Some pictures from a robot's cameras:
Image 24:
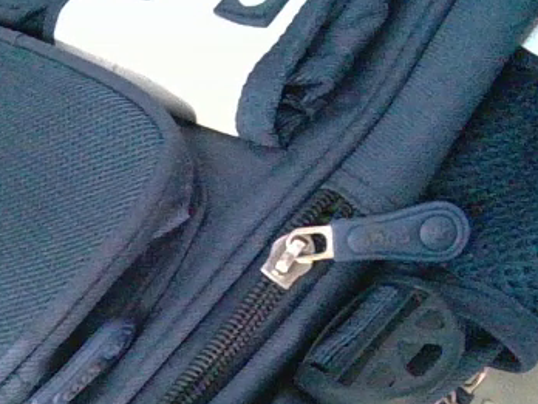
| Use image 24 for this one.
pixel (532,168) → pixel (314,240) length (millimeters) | 52 |
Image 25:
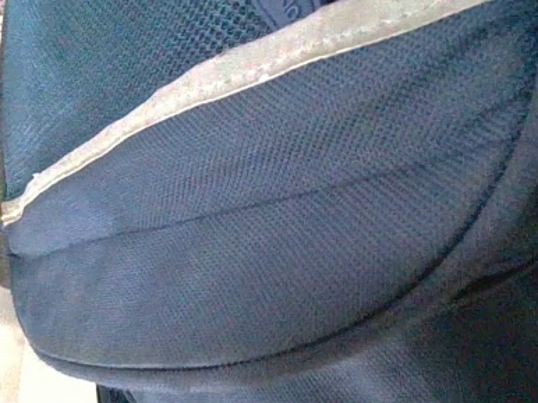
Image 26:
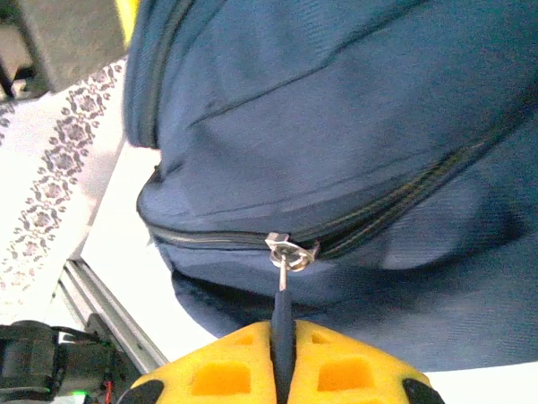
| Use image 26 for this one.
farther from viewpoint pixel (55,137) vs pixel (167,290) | pixel (55,137) |
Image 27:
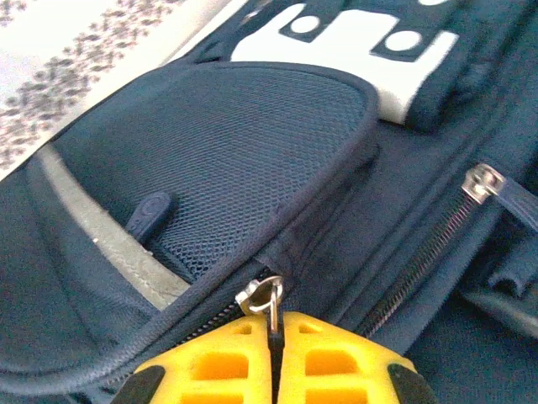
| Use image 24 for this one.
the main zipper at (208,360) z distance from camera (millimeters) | 138 |
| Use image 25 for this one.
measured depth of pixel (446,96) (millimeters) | 83 |
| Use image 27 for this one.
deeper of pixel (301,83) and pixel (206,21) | pixel (206,21) |
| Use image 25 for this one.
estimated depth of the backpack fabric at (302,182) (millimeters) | 101 |
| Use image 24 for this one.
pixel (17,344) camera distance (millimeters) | 134 |
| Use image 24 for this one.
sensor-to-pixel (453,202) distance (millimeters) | 151 |
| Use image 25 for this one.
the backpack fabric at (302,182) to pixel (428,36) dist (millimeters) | 33 |
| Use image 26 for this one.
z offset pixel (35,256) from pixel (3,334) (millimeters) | 296 |
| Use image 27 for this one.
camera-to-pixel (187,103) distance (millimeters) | 147 |
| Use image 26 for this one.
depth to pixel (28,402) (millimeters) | 377 |
